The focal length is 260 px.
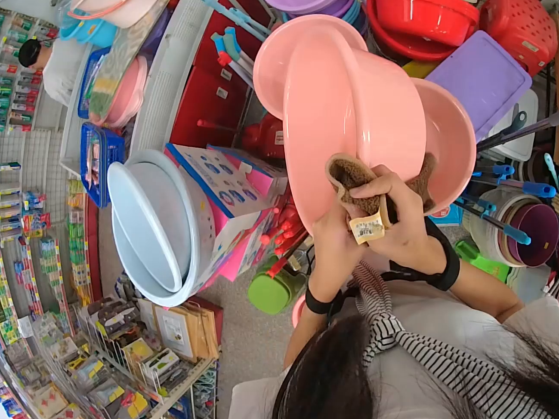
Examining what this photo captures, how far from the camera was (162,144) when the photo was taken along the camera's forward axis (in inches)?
36.21

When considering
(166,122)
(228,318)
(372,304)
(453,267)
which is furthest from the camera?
(228,318)

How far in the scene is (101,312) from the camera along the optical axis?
1.380 m

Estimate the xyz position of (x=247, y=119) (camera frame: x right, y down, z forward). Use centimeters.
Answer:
(-19.7, -52.7, 150.0)

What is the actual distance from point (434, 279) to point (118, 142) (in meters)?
0.900

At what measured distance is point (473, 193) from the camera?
104.7cm

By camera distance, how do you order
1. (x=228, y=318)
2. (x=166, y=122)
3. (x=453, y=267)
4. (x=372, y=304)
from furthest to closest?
(x=228, y=318)
(x=166, y=122)
(x=372, y=304)
(x=453, y=267)

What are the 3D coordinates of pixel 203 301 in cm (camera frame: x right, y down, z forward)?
(-49.2, 58.7, 156.7)

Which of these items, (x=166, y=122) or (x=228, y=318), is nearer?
(x=166, y=122)

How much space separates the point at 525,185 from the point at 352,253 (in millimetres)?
378

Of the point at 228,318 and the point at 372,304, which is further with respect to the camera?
the point at 228,318

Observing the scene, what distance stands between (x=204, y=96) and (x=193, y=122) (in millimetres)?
128

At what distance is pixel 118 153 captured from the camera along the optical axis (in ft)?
2.432

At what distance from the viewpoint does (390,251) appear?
0.259 meters

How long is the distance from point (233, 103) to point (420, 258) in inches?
48.20

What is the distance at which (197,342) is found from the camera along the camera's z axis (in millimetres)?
1474

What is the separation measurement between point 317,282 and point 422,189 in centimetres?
19.1

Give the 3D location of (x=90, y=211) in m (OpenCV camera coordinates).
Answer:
(-1.721, 0.052, 1.931)

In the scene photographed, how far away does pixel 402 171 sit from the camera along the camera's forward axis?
323 millimetres

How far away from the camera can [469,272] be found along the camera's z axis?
11.12 inches

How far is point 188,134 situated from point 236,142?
485 mm

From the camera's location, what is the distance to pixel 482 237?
0.787 m
